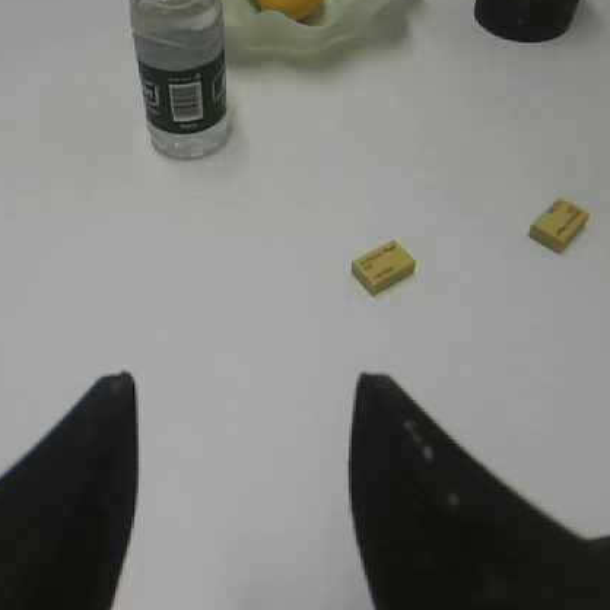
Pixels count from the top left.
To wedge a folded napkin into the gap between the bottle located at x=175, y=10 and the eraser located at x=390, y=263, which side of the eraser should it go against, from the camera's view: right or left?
left
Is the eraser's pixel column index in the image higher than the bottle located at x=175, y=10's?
yes
